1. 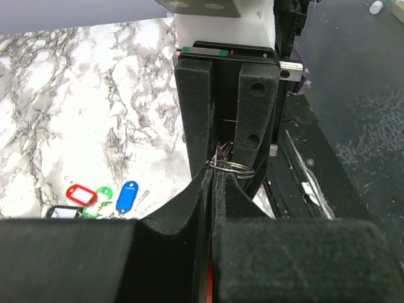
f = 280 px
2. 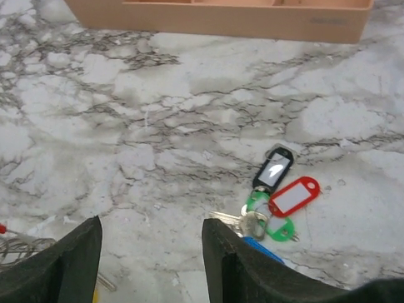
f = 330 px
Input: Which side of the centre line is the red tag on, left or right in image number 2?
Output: Right
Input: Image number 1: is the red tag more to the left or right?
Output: Left
